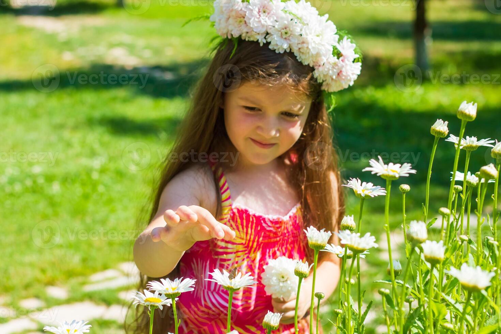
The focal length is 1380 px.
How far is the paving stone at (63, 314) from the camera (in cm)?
231.0
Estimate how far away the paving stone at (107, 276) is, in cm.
253.1
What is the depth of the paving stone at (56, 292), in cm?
239.2
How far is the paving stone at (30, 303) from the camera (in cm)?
233.9
